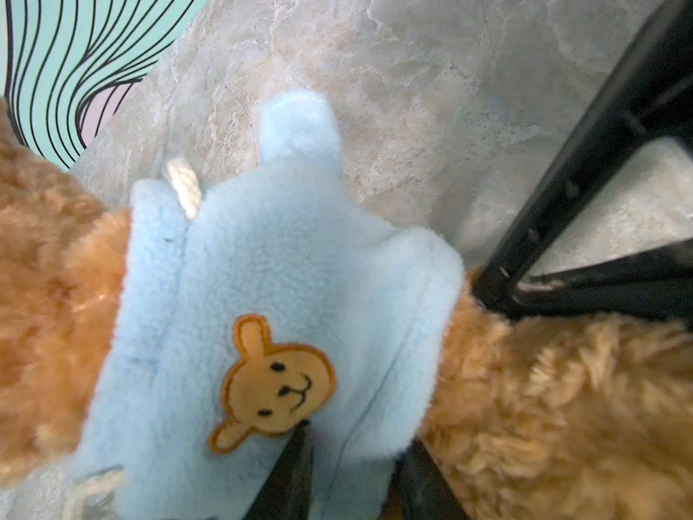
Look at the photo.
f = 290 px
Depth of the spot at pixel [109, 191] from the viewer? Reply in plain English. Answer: 30.4 centimetres from the camera.
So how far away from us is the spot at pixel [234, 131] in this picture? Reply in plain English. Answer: Depth: 25.4 centimetres.
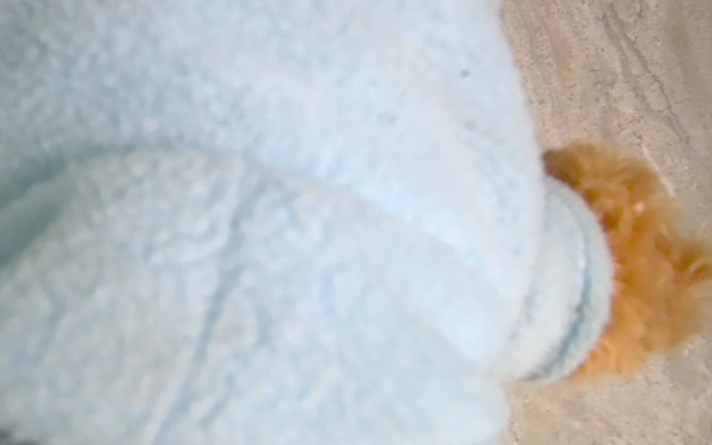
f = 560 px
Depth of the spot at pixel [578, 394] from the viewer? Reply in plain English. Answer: 23.3 centimetres from the camera.
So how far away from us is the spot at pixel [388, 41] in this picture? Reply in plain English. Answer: Depth: 7.2 centimetres.
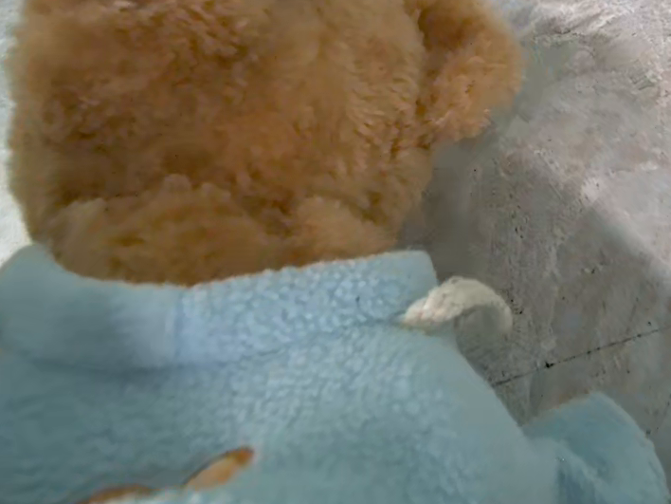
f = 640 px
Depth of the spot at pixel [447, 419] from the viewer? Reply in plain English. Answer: 9.7 centimetres from the camera.
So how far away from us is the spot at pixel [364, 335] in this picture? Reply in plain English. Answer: Depth: 11.3 centimetres.
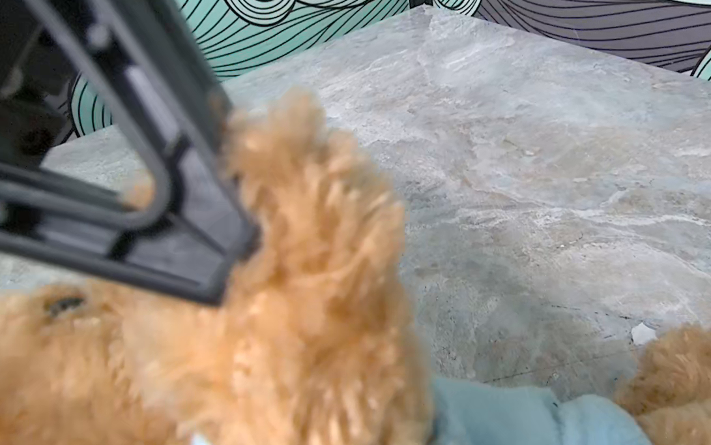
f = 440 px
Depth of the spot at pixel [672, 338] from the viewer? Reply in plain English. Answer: 16.5 centimetres from the camera.
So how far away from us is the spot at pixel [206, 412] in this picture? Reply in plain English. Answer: Depth: 6.3 centimetres.
